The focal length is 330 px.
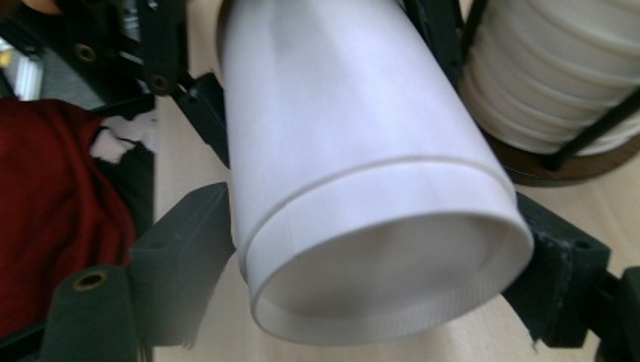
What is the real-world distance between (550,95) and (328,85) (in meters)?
0.103

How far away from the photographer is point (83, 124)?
11.21 inches

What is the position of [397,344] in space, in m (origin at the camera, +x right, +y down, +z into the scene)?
(0.035, 0.074, 0.146)

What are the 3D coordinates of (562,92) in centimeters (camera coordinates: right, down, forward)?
(8.9, -3.2, 11.9)

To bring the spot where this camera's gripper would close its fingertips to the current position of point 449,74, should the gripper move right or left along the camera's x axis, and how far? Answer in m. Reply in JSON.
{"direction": "right", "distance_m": 0.036}

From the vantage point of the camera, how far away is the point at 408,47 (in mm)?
75

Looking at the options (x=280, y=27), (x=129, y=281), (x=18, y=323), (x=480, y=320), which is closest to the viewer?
(x=129, y=281)

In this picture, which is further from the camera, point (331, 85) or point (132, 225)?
point (132, 225)

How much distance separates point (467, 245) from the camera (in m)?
0.072

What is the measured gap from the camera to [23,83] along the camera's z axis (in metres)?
0.968

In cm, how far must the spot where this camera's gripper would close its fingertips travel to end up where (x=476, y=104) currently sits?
9.2

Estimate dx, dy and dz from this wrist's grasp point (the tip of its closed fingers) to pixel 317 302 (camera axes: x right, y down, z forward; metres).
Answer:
(-0.009, 0.022, -0.036)

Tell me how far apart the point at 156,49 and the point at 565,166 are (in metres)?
0.180

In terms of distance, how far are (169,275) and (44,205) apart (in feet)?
0.738

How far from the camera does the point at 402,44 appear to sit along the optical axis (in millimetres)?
74

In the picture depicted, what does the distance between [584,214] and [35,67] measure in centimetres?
134.2

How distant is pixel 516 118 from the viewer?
141 millimetres

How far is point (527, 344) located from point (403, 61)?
13.9cm

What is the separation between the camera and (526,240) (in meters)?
0.065

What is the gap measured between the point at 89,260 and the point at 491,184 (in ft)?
0.844

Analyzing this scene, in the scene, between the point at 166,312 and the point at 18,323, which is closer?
the point at 166,312

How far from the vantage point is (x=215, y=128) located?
11.5 cm

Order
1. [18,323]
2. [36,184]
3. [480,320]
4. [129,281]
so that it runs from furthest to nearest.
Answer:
[36,184], [18,323], [480,320], [129,281]

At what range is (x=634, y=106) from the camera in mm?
109

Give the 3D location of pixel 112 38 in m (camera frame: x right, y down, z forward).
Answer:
(-0.063, -0.043, 0.099)

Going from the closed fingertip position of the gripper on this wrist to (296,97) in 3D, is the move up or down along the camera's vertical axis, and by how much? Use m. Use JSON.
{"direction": "up", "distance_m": 0.024}

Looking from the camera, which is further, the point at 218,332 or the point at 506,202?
the point at 218,332
